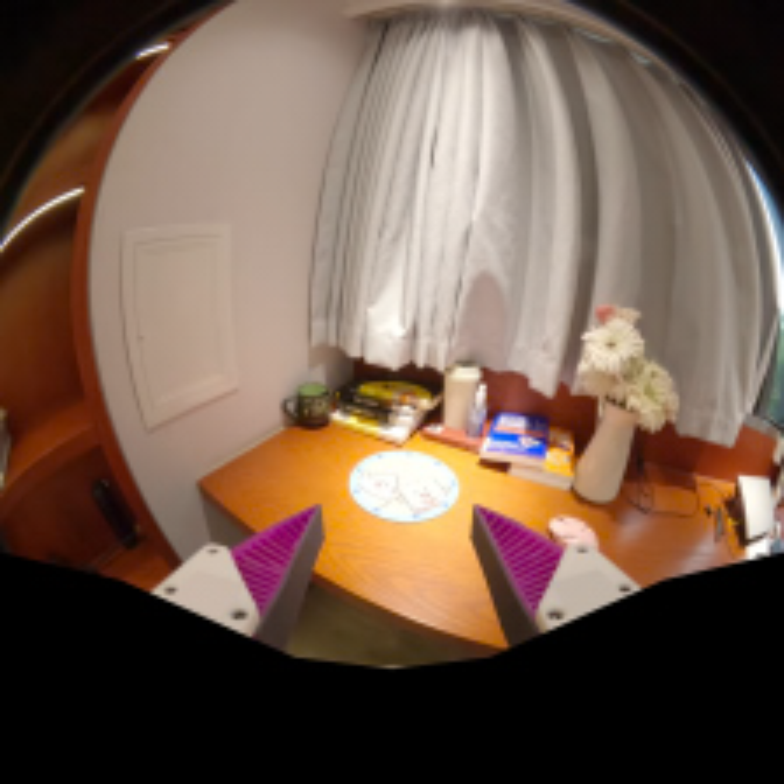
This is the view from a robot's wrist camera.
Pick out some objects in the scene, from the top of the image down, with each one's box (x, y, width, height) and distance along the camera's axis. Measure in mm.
white flower: [581, 318, 63, 60], 419 mm
white flower: [578, 360, 38, 39], 467 mm
white bottle: [444, 364, 36, 66], 696 mm
dark green mug: [284, 382, 48, 45], 737 mm
stack of books: [332, 382, 109, 62], 761 mm
yellow book: [343, 382, 98, 28], 777 mm
white bottle: [466, 385, 20, 53], 701 mm
white flower vase: [574, 402, 63, 102], 502 mm
yellow book: [329, 410, 95, 34], 780 mm
blue book: [480, 413, 70, 53], 657 mm
stack of books: [480, 413, 94, 77], 607 mm
round white placemat: [350, 452, 108, 70], 587 mm
pink computer mouse: [550, 514, 48, 36], 421 mm

